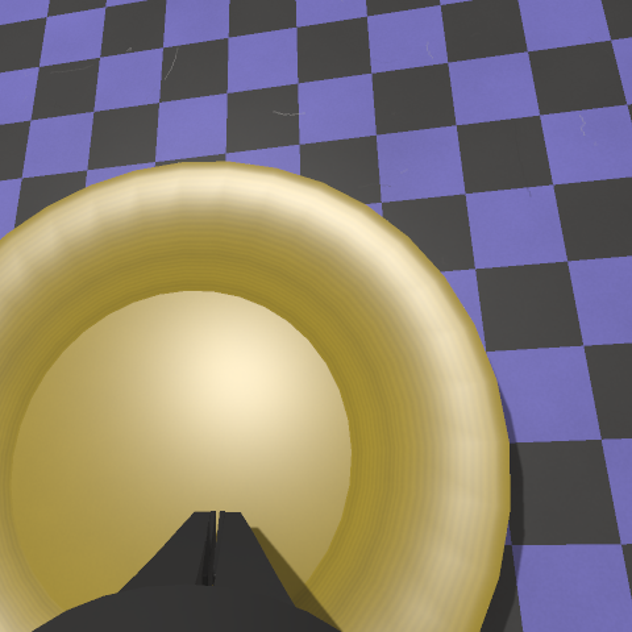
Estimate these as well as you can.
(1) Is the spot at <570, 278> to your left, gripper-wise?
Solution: No.
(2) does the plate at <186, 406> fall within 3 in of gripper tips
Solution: Yes.
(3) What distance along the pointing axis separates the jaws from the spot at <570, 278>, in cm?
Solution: Approx. 3.3 cm.
